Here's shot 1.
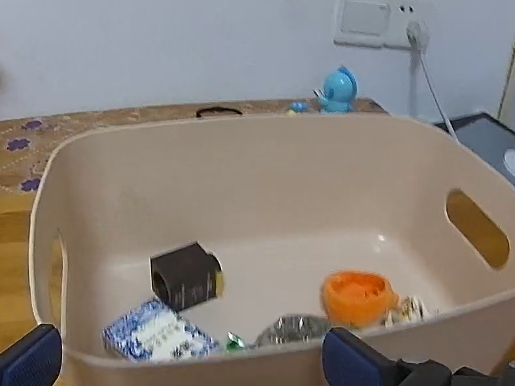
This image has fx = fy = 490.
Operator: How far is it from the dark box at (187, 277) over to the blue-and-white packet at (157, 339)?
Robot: 5.7 cm
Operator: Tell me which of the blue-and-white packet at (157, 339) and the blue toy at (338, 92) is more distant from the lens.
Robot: the blue toy
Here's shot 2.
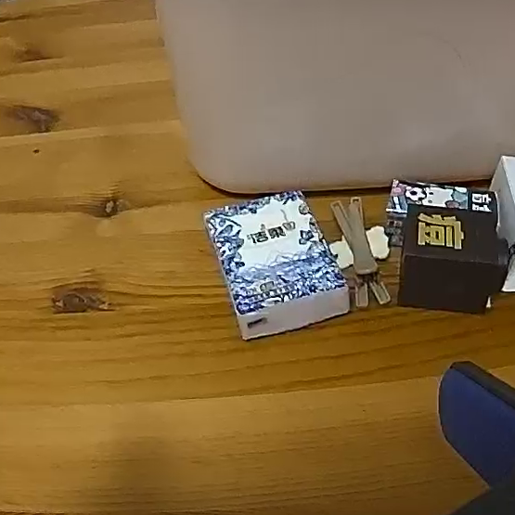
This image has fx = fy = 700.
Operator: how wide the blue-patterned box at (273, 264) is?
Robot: 4.9 cm
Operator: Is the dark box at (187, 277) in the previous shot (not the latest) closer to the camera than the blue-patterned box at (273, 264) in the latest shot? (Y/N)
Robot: N
